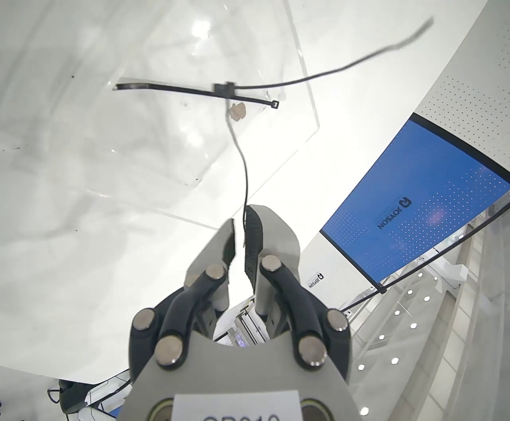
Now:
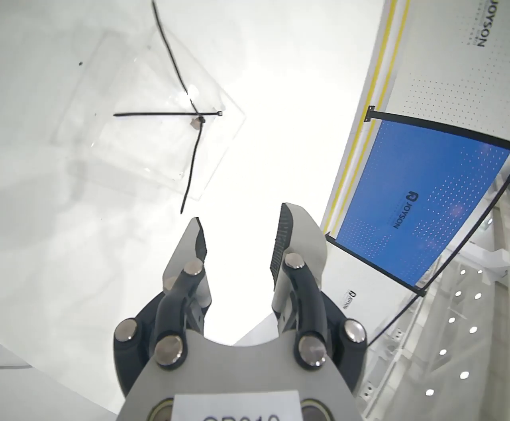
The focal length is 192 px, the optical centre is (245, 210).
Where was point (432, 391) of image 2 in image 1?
[363, 367]
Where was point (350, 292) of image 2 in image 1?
[319, 275]
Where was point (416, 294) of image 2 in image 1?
[377, 290]
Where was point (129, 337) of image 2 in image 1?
on the gripper
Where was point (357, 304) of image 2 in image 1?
[321, 283]
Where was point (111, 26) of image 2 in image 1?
out of view
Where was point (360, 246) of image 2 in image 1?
[339, 235]
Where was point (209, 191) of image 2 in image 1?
[227, 197]
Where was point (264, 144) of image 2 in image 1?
[307, 148]
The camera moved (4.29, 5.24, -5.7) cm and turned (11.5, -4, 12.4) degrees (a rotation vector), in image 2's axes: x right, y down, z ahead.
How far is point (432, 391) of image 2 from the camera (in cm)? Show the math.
Match in image 1: (363, 367)
Lens distortion: too large to triangulate
Depth by eye ≈ 349.3 cm
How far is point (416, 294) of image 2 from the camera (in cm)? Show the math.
Match in image 1: (377, 290)
Lens distortion: too large to triangulate
Depth by eye ≈ 183.5 cm
